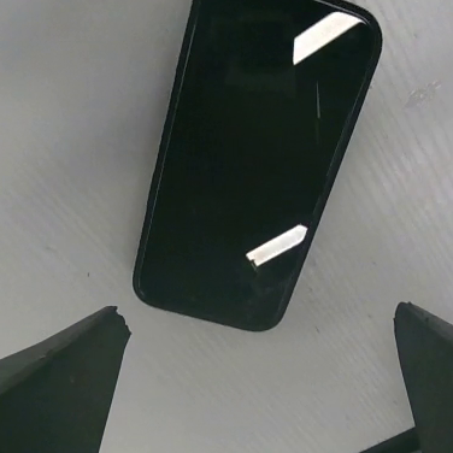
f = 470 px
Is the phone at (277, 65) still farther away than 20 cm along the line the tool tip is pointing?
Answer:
no
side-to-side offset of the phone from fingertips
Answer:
Maybe 0.7 cm to the right.
